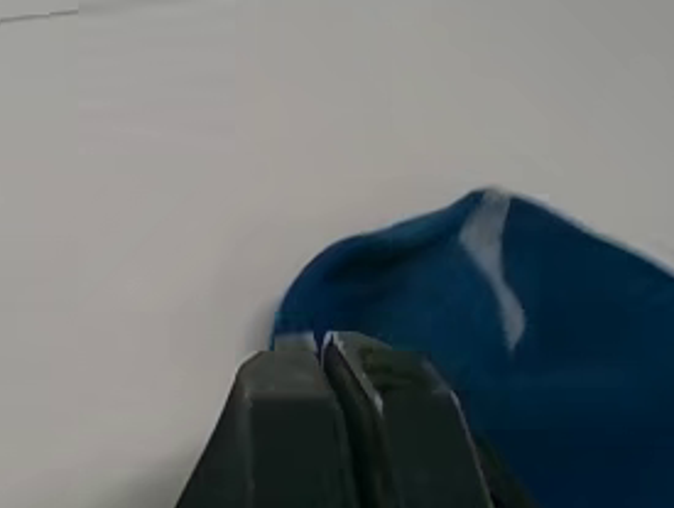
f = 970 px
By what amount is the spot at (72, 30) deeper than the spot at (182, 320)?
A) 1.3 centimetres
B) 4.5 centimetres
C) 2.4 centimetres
B
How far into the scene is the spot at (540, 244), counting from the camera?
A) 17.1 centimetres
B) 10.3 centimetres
A
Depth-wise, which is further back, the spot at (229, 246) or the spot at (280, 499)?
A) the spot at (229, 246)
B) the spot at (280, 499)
A
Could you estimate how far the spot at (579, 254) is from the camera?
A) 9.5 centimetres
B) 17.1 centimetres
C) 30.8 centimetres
B
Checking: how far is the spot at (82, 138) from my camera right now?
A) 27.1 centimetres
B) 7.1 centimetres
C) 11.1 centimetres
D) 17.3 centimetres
D
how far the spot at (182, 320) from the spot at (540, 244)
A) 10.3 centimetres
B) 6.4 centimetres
B
